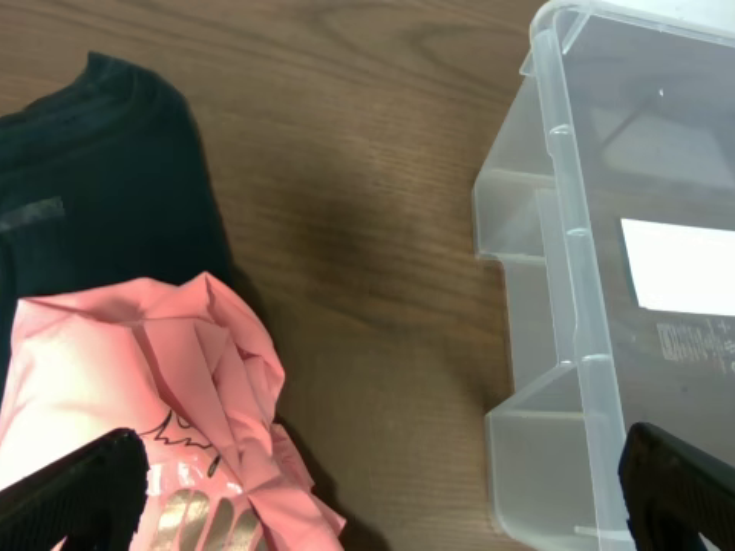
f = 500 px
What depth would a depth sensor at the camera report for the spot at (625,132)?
32.3 centimetres.
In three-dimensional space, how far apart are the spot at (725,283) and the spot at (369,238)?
26.5 centimetres.
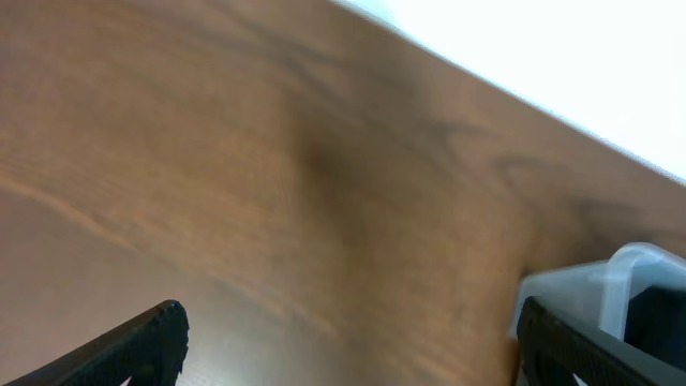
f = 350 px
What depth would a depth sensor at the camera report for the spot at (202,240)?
33.0 centimetres.
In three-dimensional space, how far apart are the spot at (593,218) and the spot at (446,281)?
21.2 centimetres.
